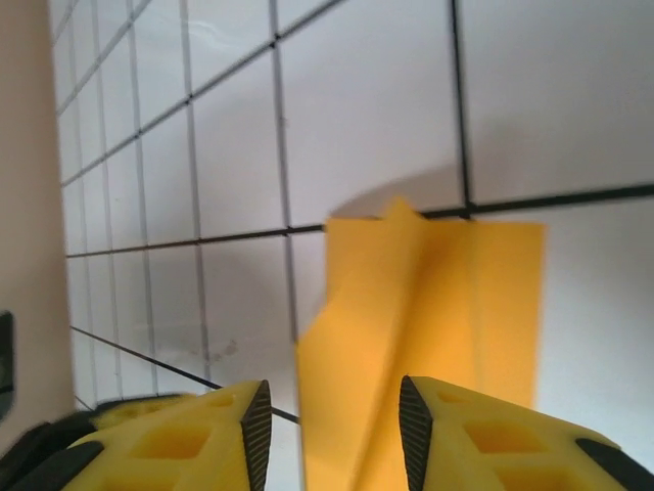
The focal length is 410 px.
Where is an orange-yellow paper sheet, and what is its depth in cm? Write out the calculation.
Pixel: (432, 299)
Edges: (299, 343), (535, 355)
Size in pixels = sqrt((535 - 299)^2 + (355 - 343)^2) = 236 px
True size ≈ 9.1 cm
Depth = focal length * true size / size in pixels = 410 * 9.1 / 236 = 15.8 cm
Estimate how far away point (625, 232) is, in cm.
10.8
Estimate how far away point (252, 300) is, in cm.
23.8
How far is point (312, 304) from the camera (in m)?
0.201
